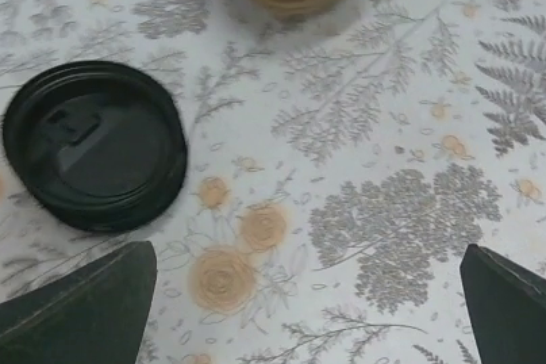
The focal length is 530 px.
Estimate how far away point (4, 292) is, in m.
0.31
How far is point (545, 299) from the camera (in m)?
0.10
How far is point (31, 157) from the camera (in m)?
0.28
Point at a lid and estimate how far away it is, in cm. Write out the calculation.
Position in the image: (95, 141)
Endpoints: (72, 62), (118, 230)
Size in the image = √((118 - 72)² + (230 - 62)²) = 174 px
Physical size ≈ 9.9 cm
Distance = focal length × physical size / size in the image = 530 × 9.9 / 174 = 30.2 cm
